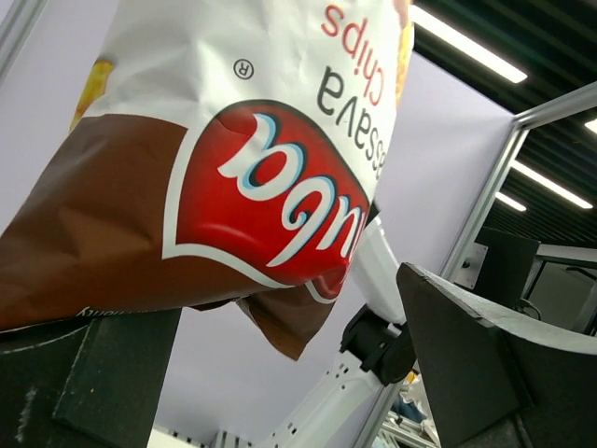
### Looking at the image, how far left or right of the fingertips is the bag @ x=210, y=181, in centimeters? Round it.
2 centimeters to the left.

